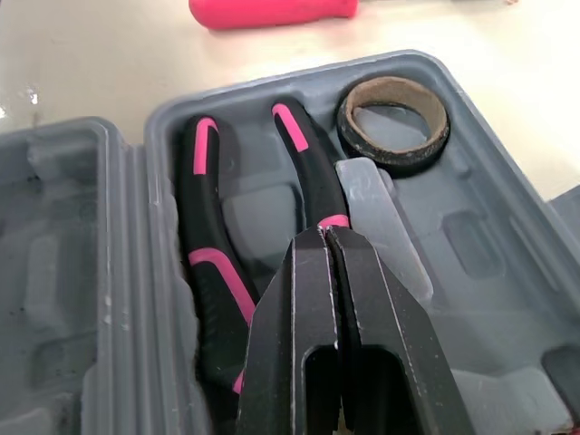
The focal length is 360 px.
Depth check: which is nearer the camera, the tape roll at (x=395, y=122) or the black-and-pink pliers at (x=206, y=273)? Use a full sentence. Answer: Between the tape roll at (x=395, y=122) and the black-and-pink pliers at (x=206, y=273), the one that comes first in depth is the black-and-pink pliers.
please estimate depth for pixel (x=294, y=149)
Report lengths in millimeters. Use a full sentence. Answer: The estimated depth of pixel (x=294, y=149) from the camera is 124 millimeters.
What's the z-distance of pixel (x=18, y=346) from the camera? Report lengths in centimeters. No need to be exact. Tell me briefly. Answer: The depth of pixel (x=18, y=346) is 10 centimeters.
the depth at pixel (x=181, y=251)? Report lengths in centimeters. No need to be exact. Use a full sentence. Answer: In this image, the depth of pixel (x=181, y=251) is roughly 11 centimeters.
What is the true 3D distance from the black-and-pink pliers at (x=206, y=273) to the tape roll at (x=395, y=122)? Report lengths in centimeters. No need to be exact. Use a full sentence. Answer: The 3D distance between the black-and-pink pliers at (x=206, y=273) and the tape roll at (x=395, y=122) comes to 9 centimeters.
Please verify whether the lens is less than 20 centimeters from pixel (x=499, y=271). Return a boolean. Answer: true
